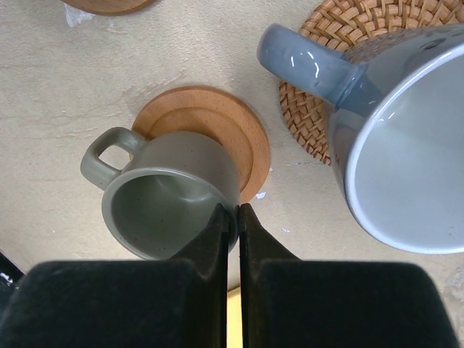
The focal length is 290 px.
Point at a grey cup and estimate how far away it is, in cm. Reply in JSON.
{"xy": [158, 201], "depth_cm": 17.2}
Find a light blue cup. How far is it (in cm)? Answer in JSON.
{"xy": [392, 92], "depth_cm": 7.0}
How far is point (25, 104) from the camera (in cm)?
17.4
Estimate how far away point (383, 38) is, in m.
0.12
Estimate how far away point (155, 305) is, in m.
0.03
